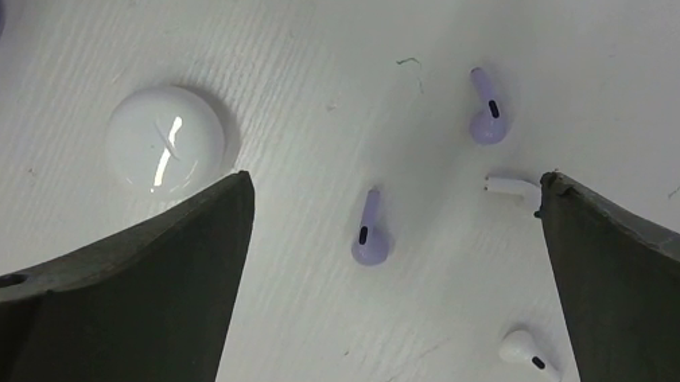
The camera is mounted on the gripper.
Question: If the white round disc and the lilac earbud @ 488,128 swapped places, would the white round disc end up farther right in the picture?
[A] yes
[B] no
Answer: [A]

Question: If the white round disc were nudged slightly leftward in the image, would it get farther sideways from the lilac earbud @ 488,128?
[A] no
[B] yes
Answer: [B]

